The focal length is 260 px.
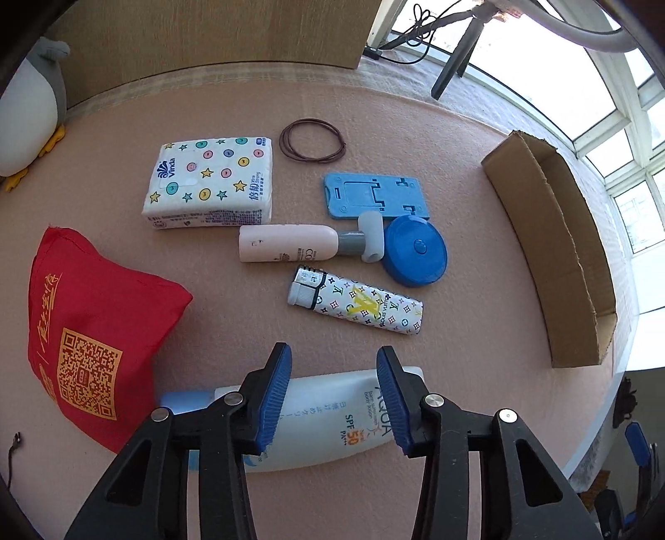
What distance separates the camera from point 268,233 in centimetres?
12.9

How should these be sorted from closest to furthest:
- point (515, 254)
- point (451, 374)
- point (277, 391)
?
point (277, 391), point (451, 374), point (515, 254)

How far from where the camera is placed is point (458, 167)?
0.219m

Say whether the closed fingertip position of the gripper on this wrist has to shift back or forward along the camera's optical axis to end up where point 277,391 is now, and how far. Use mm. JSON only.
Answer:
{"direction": "back", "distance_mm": 37}

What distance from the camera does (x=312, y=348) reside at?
0.459 feet

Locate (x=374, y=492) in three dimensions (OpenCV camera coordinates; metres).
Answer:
(0.026, 0.136, 0.125)

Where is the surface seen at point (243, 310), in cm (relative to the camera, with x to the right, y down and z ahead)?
(-5.0, 1.5, 13.5)

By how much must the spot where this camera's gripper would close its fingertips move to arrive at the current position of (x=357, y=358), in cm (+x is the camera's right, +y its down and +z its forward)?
(1.4, 0.9, 1.5)

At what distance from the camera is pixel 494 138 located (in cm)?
27.1

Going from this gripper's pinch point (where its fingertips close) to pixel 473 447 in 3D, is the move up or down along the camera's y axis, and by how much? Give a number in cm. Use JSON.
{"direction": "down", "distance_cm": 1.9}

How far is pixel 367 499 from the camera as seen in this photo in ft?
0.400

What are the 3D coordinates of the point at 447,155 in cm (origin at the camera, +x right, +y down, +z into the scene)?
(11.5, -13.1, 22.0)

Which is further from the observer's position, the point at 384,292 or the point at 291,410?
the point at 384,292

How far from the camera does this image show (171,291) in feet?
0.337

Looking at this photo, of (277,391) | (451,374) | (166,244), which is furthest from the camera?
(451,374)

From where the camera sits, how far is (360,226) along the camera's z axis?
0.504 feet

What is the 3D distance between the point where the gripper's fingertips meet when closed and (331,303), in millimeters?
25

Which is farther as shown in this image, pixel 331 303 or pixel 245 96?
pixel 245 96

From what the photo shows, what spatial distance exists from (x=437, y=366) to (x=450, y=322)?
3.3 centimetres

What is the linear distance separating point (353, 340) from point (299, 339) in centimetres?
3.2

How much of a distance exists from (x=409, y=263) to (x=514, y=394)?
0.161 m

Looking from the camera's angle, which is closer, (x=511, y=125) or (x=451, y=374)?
(x=451, y=374)

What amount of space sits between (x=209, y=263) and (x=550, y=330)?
31.4 centimetres

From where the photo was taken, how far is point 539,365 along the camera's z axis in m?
0.190

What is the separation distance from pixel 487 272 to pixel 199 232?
0.221 metres

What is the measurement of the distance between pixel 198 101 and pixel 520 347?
0.369 metres

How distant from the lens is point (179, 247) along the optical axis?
13.2cm
